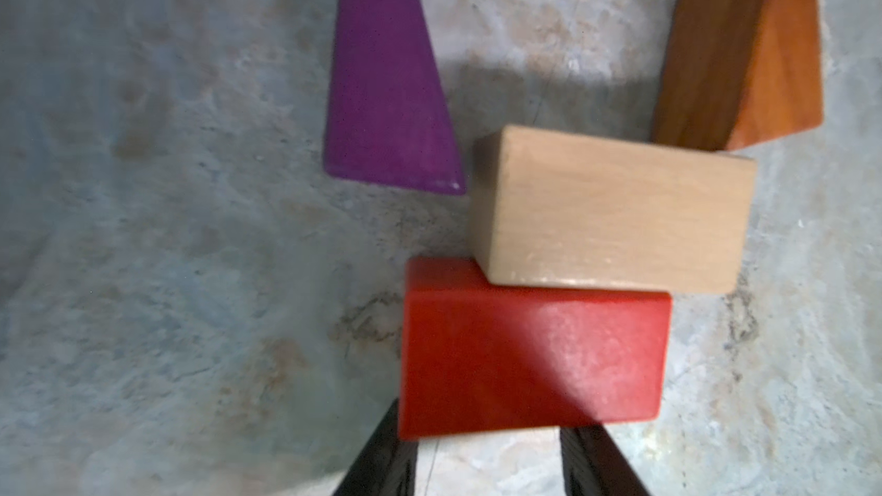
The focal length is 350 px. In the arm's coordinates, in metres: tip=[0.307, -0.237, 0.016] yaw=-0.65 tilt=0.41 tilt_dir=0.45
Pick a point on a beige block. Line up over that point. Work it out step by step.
Beige block: pixel (610, 216)
Going straight down, the gripper lands at: (481, 394)
Offset right in the image ≈ 0.022 m
Offset up in the image ≈ 0.052 m
Image right, in the arm's axes = (cos(yaw), sin(yaw)) = (cos(-0.65), sin(-0.65)) = (0.796, -0.605)
Image up, in the arm's axes = (-sin(yaw), cos(yaw)) = (0.605, 0.796)
Move = offset right × image right + offset up × image up = 0.022 × (0.796, -0.605) + 0.052 × (0.605, 0.796) = (0.049, 0.028) m
Goal = tip + move = (0.307, -0.237) + (0.049, 0.028) = (0.356, -0.209) m
Length of the move = √(0.049² + 0.028²) = 0.056 m
Already lined up (within 0.02 m)? 0.056 ≥ 0.02, so no
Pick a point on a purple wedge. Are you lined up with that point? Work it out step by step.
Purple wedge: pixel (382, 86)
Going straight down, the gripper lands at: (481, 394)
Offset right in the image ≈ -0.023 m
Offset up in the image ≈ 0.074 m
Image right, in the arm's axes = (cos(yaw), sin(yaw)) = (cos(-0.65), sin(-0.65)) = (0.796, -0.605)
Image up, in the arm's axes = (-sin(yaw), cos(yaw)) = (0.605, 0.796)
Move = offset right × image right + offset up × image up = -0.023 × (0.796, -0.605) + 0.074 × (0.605, 0.796) = (0.026, 0.073) m
Goal = tip + move = (0.307, -0.237) + (0.026, 0.073) = (0.333, -0.164) m
Length of the move = √(0.026² + 0.073²) = 0.077 m
Lined up (within 0.02 m)? 0.077 ≥ 0.02, so no
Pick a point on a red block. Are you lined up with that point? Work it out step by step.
Red block: pixel (535, 355)
Going straight down, the gripper lands at: (481, 394)
Offset right in the image ≈ 0.006 m
Offset up in the image ≈ 0.025 m
Image right, in the arm's axes = (cos(yaw), sin(yaw)) = (cos(-0.65), sin(-0.65)) = (0.796, -0.605)
Image up, in the arm's axes = (-sin(yaw), cos(yaw)) = (0.605, 0.796)
Move = offset right × image right + offset up × image up = 0.006 × (0.796, -0.605) + 0.025 × (0.605, 0.796) = (0.020, 0.016) m
Goal = tip + move = (0.307, -0.237) + (0.020, 0.016) = (0.327, -0.221) m
Length of the move = √(0.020² + 0.016²) = 0.026 m
Lined up (within 0.02 m)? 0.026 ≥ 0.02, so no
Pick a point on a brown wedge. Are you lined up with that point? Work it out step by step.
Brown wedge: pixel (750, 31)
Going straight down, the gripper lands at: (481, 394)
Offset right in the image ≈ 0.053 m
Offset up in the image ≈ 0.088 m
Image right, in the arm's axes = (cos(yaw), sin(yaw)) = (cos(-0.65), sin(-0.65)) = (0.796, -0.605)
Image up, in the arm's axes = (-sin(yaw), cos(yaw)) = (0.605, 0.796)
Move = offset right × image right + offset up × image up = 0.053 × (0.796, -0.605) + 0.088 × (0.605, 0.796) = (0.095, 0.038) m
Goal = tip + move = (0.307, -0.237) + (0.095, 0.038) = (0.402, -0.199) m
Length of the move = √(0.095² + 0.038²) = 0.102 m
Lined up (within 0.02 m)? 0.102 ≥ 0.02, so no
